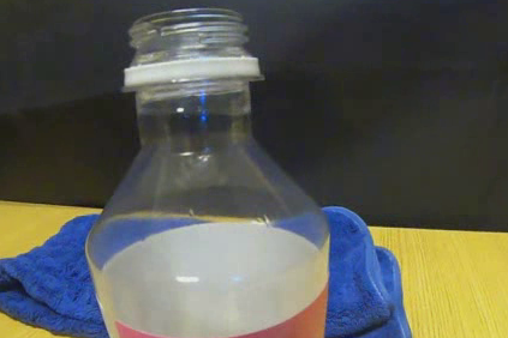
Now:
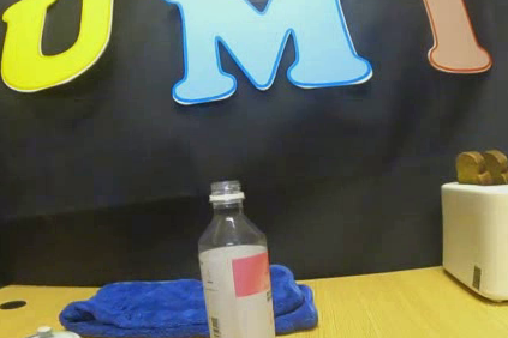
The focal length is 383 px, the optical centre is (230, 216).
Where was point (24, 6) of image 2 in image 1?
out of view
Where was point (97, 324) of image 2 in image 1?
[29, 301]
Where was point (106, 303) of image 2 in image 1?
[45, 269]
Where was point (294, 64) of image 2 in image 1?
out of view
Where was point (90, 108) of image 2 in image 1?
out of view
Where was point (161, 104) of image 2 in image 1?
out of view
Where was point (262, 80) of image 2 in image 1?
out of view
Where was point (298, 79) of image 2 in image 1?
out of view
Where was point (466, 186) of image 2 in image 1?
out of view
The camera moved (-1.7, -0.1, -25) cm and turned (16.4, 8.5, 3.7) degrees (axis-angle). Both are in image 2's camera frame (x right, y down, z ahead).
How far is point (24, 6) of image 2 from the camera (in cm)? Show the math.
Same point in image 1: out of view, so can't triangulate
Estimated depth: about 66.3 cm
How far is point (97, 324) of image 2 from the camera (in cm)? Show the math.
Same point in image 1: (29, 301)
Lens distortion: too large to triangulate
Estimated depth: about 45.5 cm
